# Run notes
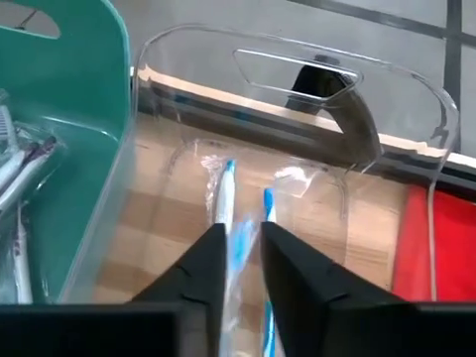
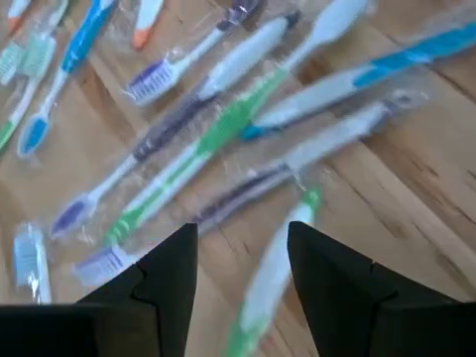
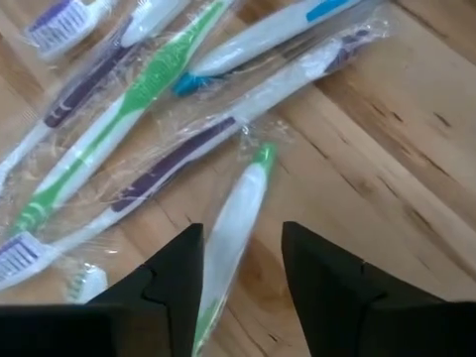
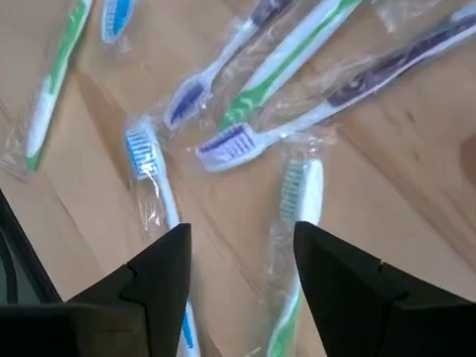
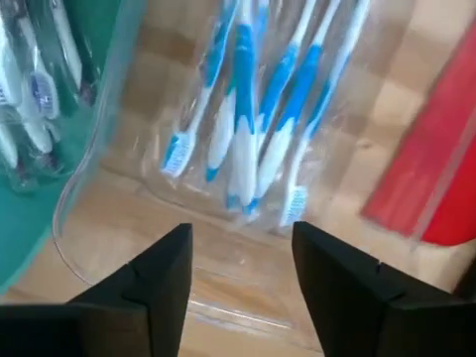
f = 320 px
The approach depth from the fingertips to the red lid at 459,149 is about 121 mm.
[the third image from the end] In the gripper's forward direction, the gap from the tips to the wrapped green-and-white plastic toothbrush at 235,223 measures 13 mm.
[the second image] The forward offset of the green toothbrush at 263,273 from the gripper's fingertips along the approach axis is 25 mm.
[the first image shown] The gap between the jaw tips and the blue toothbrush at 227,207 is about 124 mm.
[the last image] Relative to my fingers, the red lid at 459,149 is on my right.
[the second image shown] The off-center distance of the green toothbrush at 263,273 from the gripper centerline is 10 mm to the right.
